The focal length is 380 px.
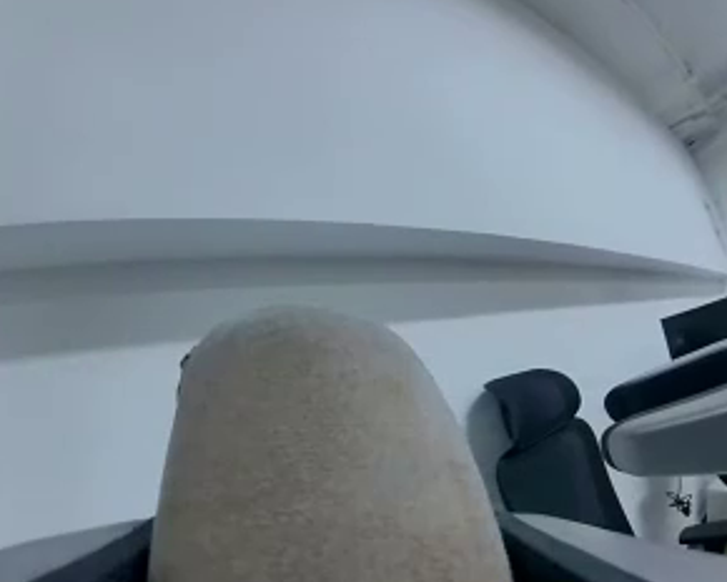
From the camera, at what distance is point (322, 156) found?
0.712 m

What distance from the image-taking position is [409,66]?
1017 mm

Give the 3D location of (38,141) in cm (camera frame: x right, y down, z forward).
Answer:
(-48.7, -24.2, 45.1)

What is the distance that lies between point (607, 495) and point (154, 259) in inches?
47.93

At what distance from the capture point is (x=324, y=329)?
0.307 feet

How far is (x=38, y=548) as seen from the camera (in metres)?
0.049

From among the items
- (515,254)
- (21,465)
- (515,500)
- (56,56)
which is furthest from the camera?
(515,254)

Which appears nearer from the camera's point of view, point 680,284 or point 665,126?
point 680,284

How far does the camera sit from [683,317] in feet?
3.814

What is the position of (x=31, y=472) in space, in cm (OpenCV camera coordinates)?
(-51.0, 27.1, 41.9)

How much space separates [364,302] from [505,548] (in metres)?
0.782

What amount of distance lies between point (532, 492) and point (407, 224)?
2.134 feet

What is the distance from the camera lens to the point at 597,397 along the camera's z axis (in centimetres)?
122.3

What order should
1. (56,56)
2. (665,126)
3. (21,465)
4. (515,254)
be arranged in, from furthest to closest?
1. (665,126)
2. (515,254)
3. (56,56)
4. (21,465)

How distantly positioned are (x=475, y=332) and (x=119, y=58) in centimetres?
101.7

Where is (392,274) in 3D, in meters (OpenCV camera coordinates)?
(0.070, -0.040, 0.924)

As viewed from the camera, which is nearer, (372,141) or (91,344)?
(91,344)

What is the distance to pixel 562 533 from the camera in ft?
0.224

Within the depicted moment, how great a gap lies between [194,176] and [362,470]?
0.603 meters

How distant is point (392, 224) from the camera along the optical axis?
0.740m

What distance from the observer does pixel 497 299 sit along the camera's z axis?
109.8 centimetres

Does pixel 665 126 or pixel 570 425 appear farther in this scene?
pixel 665 126

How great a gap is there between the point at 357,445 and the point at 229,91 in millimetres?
761
